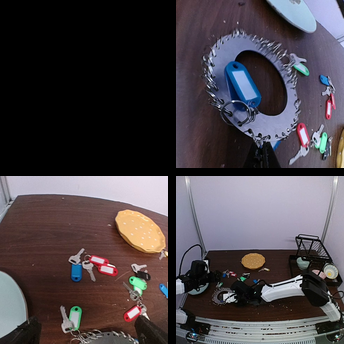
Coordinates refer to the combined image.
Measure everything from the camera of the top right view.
Query: Is the distance from the camera to the green tag at 301,69 greater than the distance to the blue tag at 242,84?
Result: yes
Query: Is the distance from the camera to the spot at 304,58 greater than the distance to the spot at 245,43?
Result: yes
Query: Is the distance from the camera to the spot at 290,68 greater than the distance to the spot at 327,77?
Result: no
Query: Is the distance from the camera to the spot at 261,33 greater than the distance to the spot at 254,153?
Result: yes
Query: Say how far the blue tag at 242,84 is from the spot at 327,77.
Result: Best guess: 0.261 meters.
